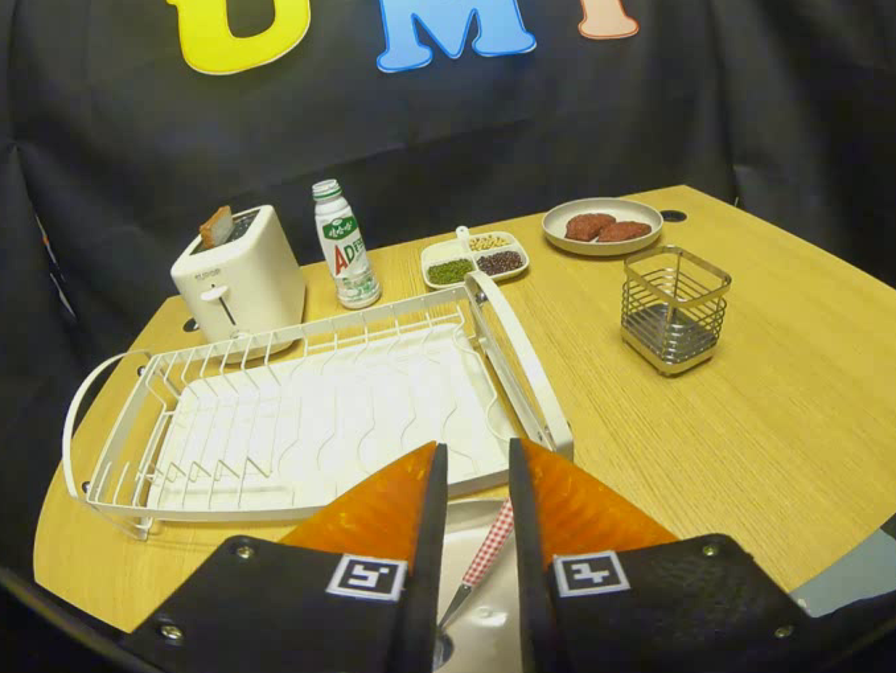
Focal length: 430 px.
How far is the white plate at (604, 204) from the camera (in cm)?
71.1
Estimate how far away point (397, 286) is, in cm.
64.3
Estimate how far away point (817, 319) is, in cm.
38.6
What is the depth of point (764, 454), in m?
0.267
